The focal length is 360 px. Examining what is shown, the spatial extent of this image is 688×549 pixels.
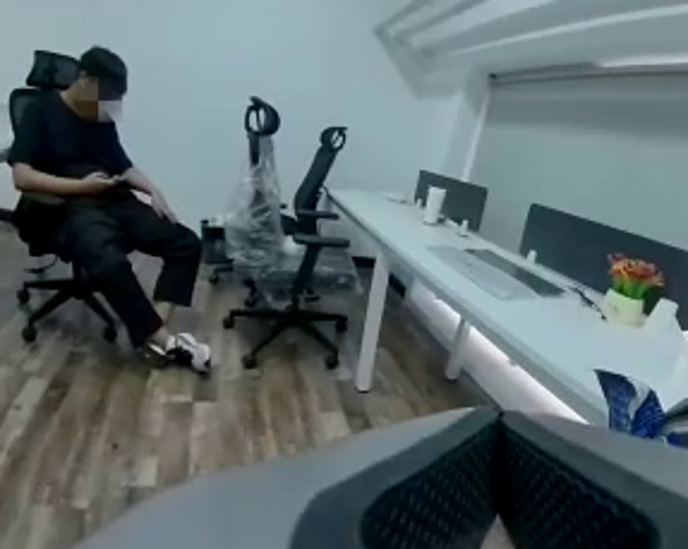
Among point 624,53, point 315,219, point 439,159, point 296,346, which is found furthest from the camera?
point 439,159

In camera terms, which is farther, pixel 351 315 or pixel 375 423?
pixel 351 315

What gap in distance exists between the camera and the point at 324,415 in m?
1.529

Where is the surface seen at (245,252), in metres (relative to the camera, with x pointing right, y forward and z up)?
(-0.435, 1.702, 0.091)

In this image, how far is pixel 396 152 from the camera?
3089mm

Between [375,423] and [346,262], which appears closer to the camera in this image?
[375,423]

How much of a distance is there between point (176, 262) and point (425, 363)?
136.0 cm

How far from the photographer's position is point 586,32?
120.4 centimetres

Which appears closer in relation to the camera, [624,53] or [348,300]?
[624,53]

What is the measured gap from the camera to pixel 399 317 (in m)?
2.561

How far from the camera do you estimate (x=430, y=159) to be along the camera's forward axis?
8.450ft

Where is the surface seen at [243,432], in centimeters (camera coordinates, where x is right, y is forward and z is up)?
(-39.4, 138.9, -57.6)

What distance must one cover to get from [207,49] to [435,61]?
70.71 inches

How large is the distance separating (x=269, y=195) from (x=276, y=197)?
0.196 ft

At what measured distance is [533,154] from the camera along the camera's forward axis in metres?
1.775

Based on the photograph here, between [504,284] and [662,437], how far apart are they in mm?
822

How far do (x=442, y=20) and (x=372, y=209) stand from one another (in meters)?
1.426

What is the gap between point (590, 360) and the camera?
1.934ft

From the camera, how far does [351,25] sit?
266.4 centimetres

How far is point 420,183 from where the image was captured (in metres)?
2.386

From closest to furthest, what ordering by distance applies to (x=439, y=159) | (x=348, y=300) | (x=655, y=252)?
(x=655, y=252) < (x=439, y=159) < (x=348, y=300)

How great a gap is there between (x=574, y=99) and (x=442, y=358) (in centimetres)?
166.1

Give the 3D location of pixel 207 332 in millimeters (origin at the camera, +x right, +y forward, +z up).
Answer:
(-719, 2018, -299)
